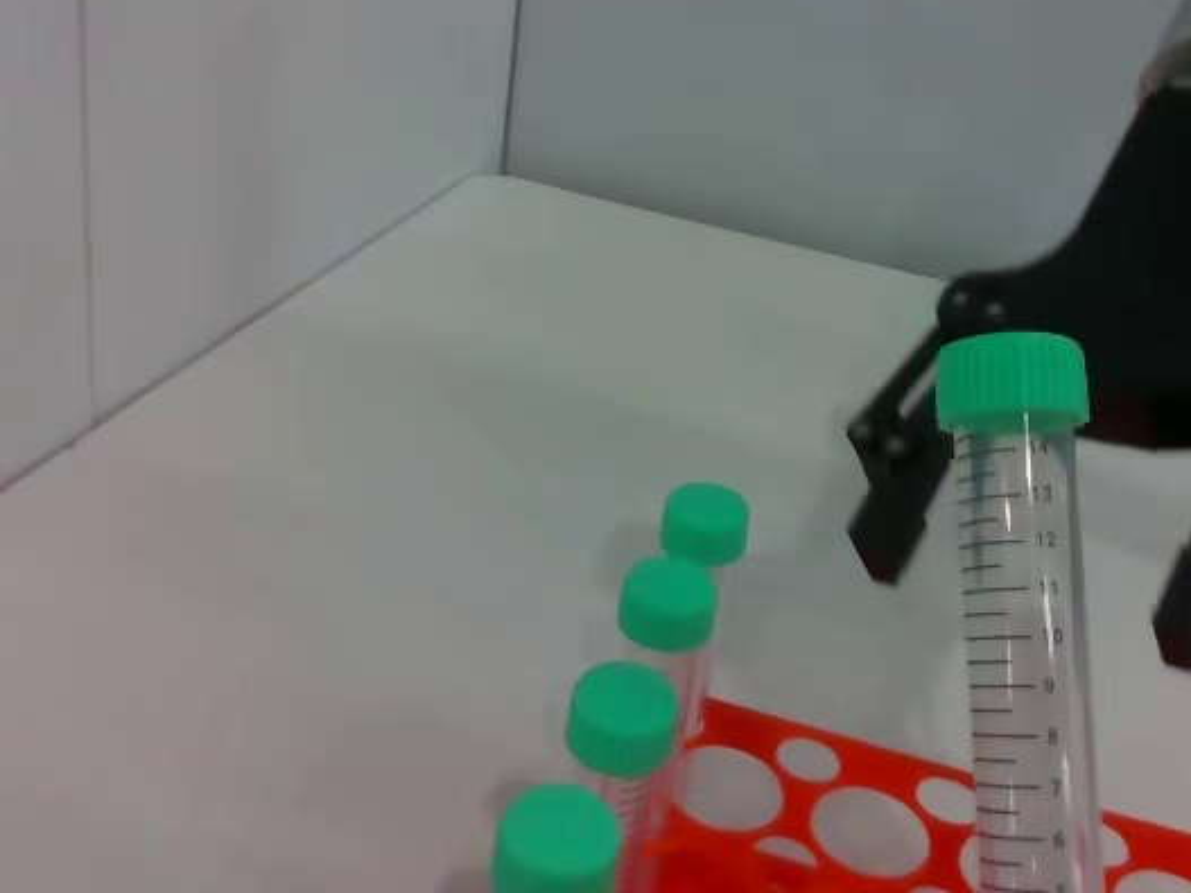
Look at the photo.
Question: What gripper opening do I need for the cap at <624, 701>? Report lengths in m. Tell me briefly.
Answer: Somewhere near 0.021 meters.

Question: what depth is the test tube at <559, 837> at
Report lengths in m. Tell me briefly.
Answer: Estimated at 0.230 meters.

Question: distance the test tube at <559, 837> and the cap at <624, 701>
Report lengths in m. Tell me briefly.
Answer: My estimate is 0.037 meters.

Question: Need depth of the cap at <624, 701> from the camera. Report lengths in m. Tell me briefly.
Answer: Around 0.263 meters.

